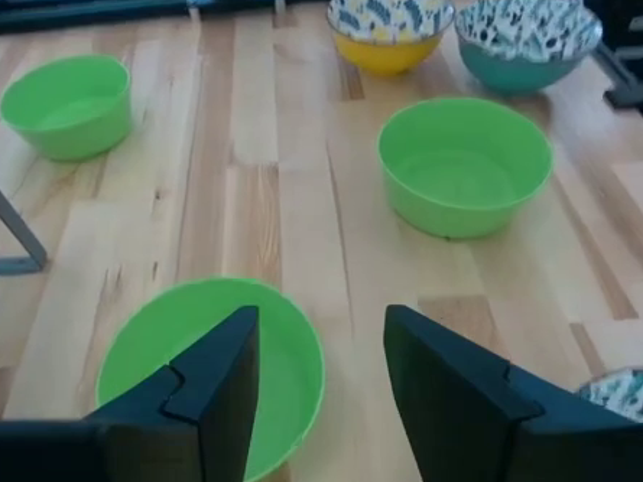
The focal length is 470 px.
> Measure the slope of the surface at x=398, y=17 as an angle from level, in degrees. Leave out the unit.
49
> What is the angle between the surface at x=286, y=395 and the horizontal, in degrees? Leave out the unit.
10
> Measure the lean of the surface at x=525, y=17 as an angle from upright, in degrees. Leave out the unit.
34
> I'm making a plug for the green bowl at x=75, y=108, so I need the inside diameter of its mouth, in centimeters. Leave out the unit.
11.1
